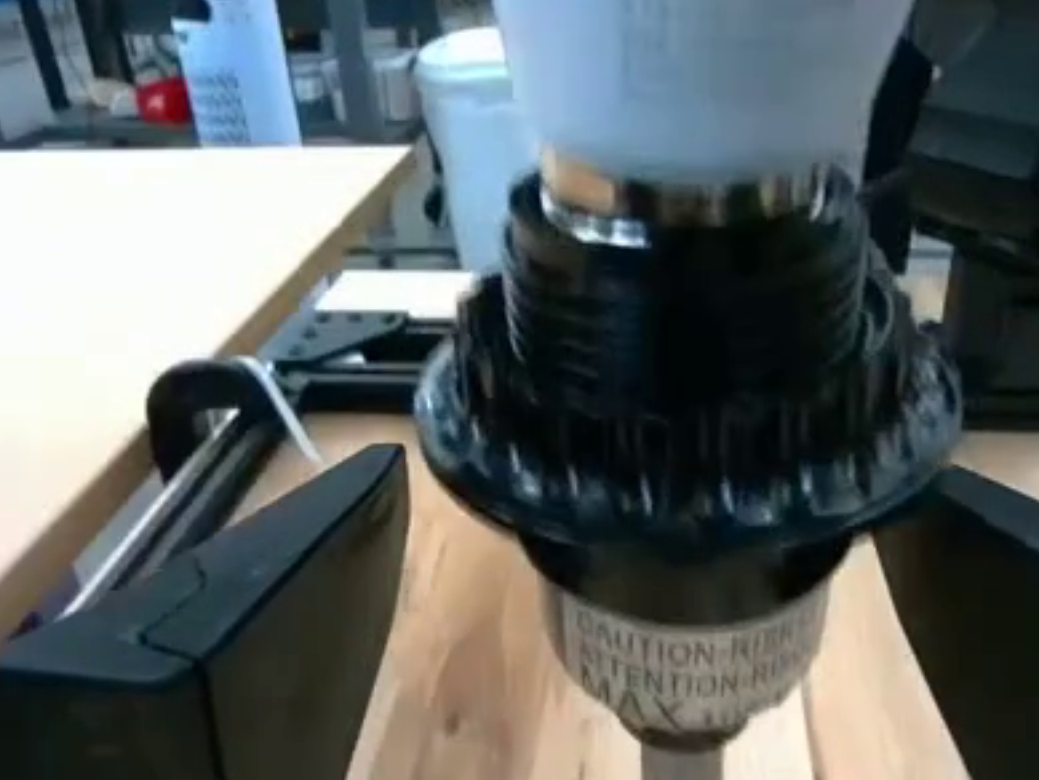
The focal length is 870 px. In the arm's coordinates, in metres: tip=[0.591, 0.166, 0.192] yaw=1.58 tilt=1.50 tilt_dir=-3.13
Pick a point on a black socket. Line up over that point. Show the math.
Black socket: pixel (690, 407)
Spot straight below the gripper: below the image
Error right in the image ≈ 0.002 m
Error up in the image ≈ -0.028 m, ignoring height (the point only appears above the landing spot because of the viewpoint)
Image right, in the arm's axes = (cos(yaw), sin(yaw)) = (cos(1.58), sin(1.58)) = (-0.009, 1.000)
Image up, in the arm's axes = (-sin(yaw), cos(yaw)) = (-1.000, -0.009)
Move = error right × image right + error up × image up = 0.002 × (-0.009, 1.000) + (-0.028) × (-1.000, -0.009) = (0.028, 0.002) m
Target = tip + move = (0.591, 0.166) + (0.028, 0.002) = (0.619, 0.168) m
Distance to move = √(0.028² + 0.002²) = 0.028 m
Lined up before the move (within 0.02 m)? 0.028 ≥ 0.02, so no
